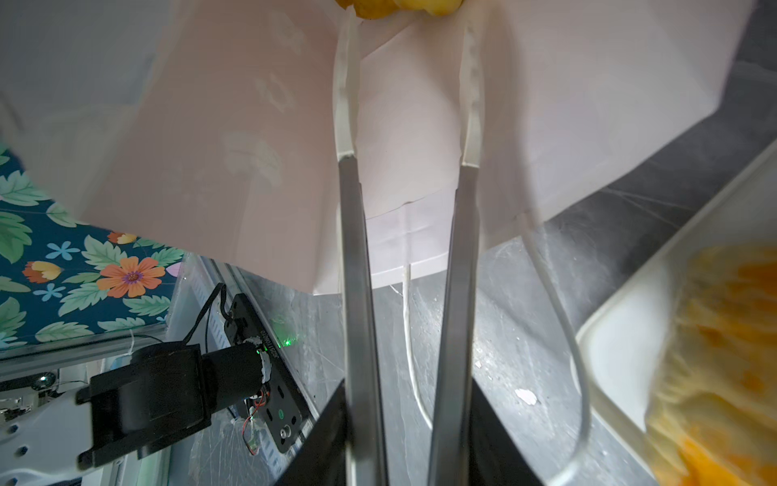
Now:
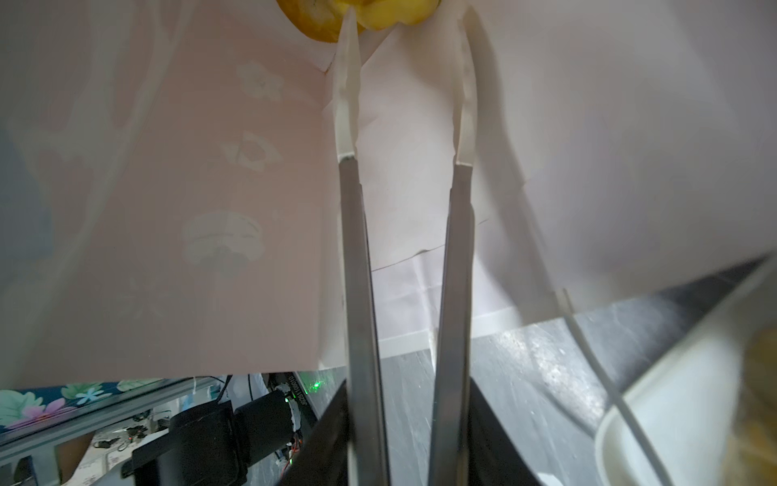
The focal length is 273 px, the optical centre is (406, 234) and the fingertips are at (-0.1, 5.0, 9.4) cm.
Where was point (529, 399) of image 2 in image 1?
[513, 328]
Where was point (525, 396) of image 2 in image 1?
[512, 326]
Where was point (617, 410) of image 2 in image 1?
[585, 329]
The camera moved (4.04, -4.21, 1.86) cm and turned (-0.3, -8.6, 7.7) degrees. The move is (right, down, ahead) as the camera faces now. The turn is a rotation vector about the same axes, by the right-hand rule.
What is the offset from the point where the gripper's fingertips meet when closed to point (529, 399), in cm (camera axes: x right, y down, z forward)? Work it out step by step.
In image 1: (513, 328)
Lens distortion: small
Without the rotation = (513, 328) rotated by (0.3, 8.6, -7.7) degrees = (576, 315)
Shift in y = 315 − 399 = -84 px
Pixels from centre = 315 − 234 = 81 px
Depth = (focal length × move down − pixels from centre × move ahead) ÷ shift = (273 × (-4.21) − 81 × 1.86) ÷ (-84) = (-1149.33 − 150.66) ÷ (-84) = -1299.99 ÷ (-84) = 15.5 cm
Right of the camera ≈ 6.9 cm
Down from the camera ≈ 8.8 cm
Offset = (right, down, depth) − fingertips = (6.9, 8.8, 15.5) − (-0.1, 5.0, 9.4) = (7.0, 3.8, 6.1) cm
Between the fingers? no
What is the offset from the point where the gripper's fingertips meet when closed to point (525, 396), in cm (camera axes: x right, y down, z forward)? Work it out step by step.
In image 1: (512, 326)
Lens distortion: small
Without the rotation = (512, 326) rotated by (0.3, 8.6, -7.7) degrees = (575, 312)
Shift in y = 312 − 396 = -84 px
Pixels from centre = 312 − 234 = 78 px
Depth = (focal length × move down − pixels from centre × move ahead) ÷ shift = (273 × (-4.21) − 78 × 1.86) ÷ (-84) = (-1149.33 − 145.08) ÷ (-84) = -1294.41 ÷ (-84) = 15.4 cm
Right of the camera ≈ 6.7 cm
Down from the camera ≈ 8.5 cm
Offset = (right, down, depth) − fingertips = (6.7, 8.5, 15.4) − (-0.1, 5.0, 9.4) = (6.8, 3.5, 6.0) cm
Between the fingers? no
